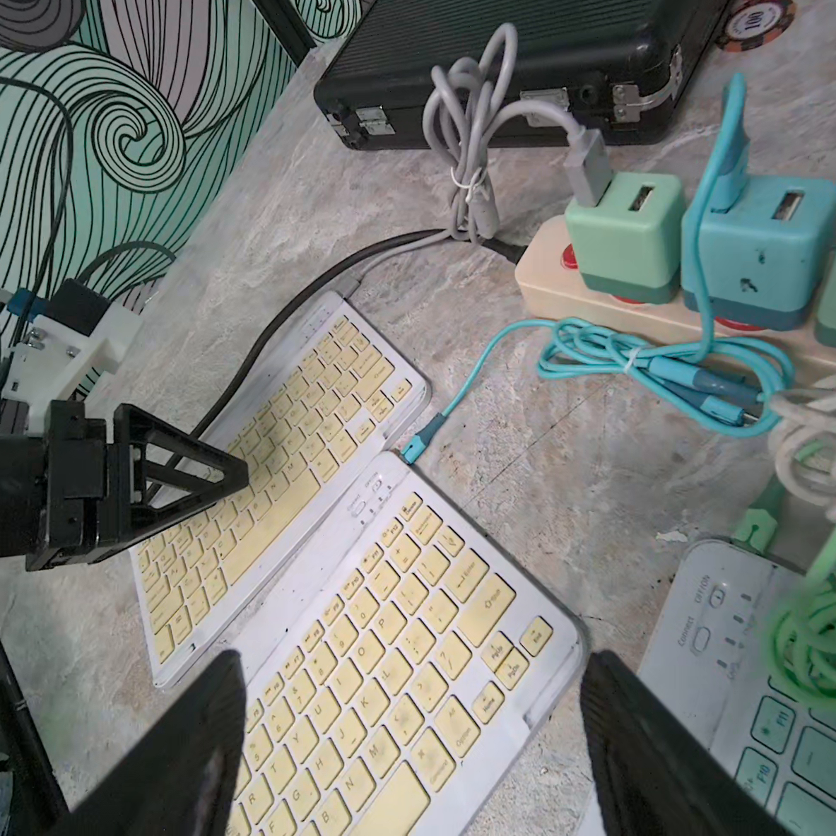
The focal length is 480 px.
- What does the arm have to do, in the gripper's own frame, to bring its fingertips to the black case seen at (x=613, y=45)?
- right by 108 mm, then up by 136 mm, then forward by 248 mm
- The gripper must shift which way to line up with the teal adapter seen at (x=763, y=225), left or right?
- right
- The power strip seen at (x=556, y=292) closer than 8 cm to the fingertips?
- no
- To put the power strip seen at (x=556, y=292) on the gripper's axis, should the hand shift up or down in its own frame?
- up
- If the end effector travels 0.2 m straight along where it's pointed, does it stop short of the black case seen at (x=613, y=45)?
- yes
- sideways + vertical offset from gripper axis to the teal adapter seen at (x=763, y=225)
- right by 115 mm, then up by 68 mm
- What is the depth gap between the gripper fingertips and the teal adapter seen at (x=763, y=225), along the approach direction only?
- 101 mm
